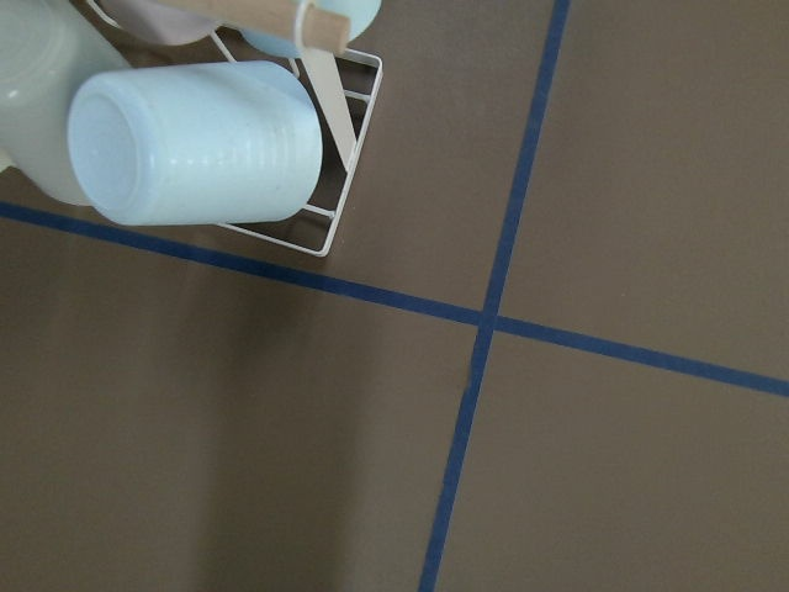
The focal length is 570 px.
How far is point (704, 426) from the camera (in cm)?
35.8
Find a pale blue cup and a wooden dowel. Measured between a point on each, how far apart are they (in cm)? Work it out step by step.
Pale blue cup: at (199, 142), depth ≈ 21.5 cm
Wooden dowel: at (327, 30), depth ≈ 19.3 cm
Offset in the image plane ≈ 6.0 cm
Depth offset = 21.5 - 19.3 = 2.2 cm
Total distance = √(offset in the image plane² + depth offset²) = √(6.0² + 2.2²) = 6.4 cm
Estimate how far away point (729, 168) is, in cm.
36.4
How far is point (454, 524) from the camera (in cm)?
35.8
